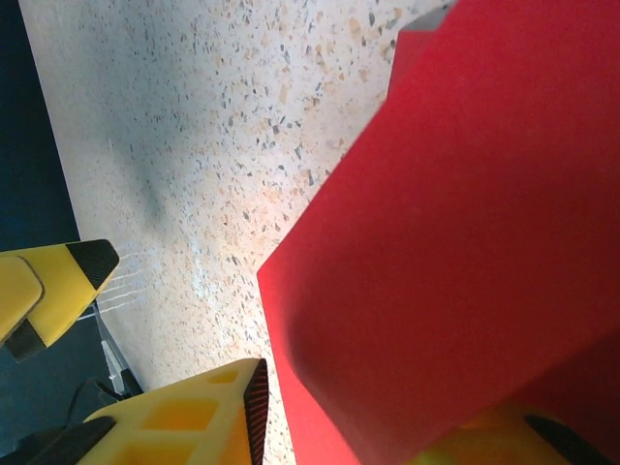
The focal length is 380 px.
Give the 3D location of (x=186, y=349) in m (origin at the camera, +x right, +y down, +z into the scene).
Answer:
(-0.086, 0.078, 0.261)

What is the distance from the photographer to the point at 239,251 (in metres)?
0.159

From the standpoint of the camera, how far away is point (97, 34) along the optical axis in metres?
0.246

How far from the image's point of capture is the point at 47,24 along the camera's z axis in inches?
14.61

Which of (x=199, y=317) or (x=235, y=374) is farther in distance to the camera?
(x=199, y=317)

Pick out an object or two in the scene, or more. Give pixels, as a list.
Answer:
- paper (464, 223)

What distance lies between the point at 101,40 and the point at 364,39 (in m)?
0.233

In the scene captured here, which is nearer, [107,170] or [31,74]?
[107,170]

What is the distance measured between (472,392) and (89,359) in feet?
2.578

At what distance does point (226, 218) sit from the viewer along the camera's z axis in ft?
0.529

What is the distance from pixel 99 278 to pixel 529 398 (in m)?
0.211

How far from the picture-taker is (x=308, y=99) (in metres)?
0.103

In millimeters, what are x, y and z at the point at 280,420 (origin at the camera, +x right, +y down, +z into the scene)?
(-14, 82, 168)

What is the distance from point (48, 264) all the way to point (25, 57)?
0.490 m

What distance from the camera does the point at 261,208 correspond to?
13.7 cm

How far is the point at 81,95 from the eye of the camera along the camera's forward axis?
33.0 cm

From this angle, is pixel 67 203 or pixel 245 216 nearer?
pixel 245 216

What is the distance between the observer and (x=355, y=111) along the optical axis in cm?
9.1
